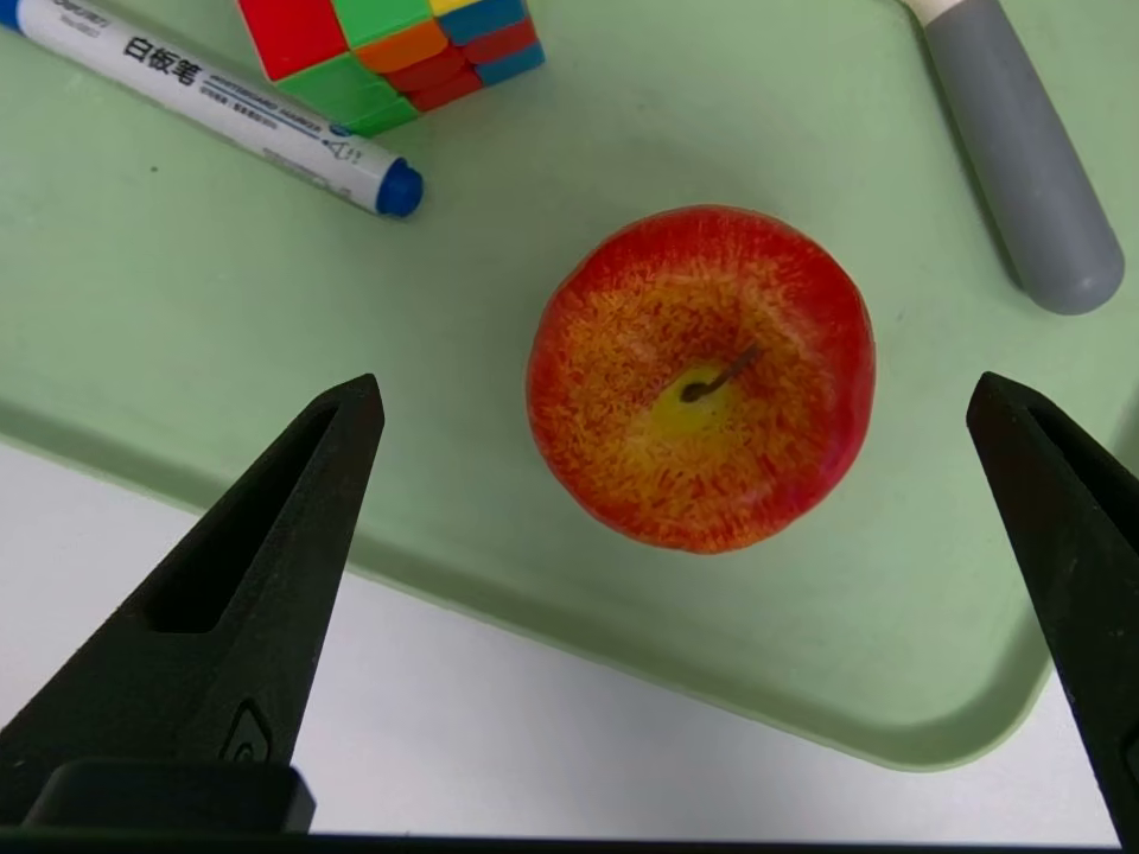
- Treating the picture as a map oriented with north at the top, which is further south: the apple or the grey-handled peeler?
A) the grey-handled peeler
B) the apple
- B)
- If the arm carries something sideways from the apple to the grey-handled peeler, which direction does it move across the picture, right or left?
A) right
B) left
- A)
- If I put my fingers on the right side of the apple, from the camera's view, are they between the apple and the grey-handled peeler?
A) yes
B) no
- A)
